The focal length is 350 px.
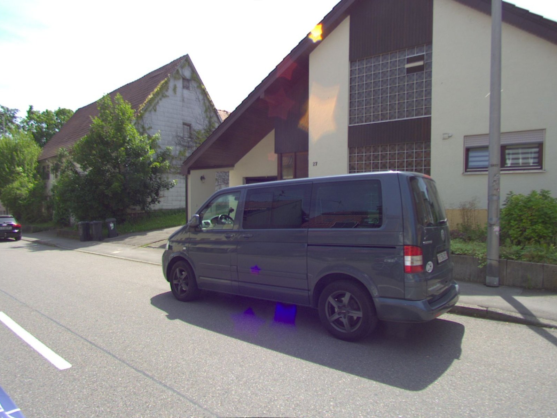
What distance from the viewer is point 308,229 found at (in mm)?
4323

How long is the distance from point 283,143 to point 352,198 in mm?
9933

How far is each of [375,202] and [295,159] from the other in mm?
9727

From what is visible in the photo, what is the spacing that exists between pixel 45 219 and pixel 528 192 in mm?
29078

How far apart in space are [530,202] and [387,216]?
5.23 meters

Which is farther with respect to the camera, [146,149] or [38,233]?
[38,233]

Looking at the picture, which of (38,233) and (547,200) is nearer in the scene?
(547,200)

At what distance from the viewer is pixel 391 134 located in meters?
10.7

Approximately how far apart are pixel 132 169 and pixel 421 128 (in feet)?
50.9

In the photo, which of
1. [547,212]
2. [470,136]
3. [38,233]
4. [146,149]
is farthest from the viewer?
[38,233]

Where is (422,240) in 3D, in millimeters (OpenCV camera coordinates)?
(1482, 310, 3666)

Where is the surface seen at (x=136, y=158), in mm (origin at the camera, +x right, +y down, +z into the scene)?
(-8221, -2856, 19747)

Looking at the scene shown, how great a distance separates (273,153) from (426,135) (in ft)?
22.8

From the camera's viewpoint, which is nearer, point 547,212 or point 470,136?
point 547,212

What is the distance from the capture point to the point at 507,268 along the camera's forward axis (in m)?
6.12

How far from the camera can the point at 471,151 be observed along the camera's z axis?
9666mm

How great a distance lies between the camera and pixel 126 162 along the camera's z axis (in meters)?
18.1

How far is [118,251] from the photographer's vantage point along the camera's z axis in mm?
12751

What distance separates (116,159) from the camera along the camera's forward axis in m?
17.3

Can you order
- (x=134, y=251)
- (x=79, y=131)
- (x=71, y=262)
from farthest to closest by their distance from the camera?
(x=79, y=131) → (x=134, y=251) → (x=71, y=262)

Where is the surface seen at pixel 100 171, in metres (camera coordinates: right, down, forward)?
(-9.21, -1.91, 17.51)

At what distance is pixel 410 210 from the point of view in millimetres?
3759

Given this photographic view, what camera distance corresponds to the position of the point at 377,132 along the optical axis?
10.9 m
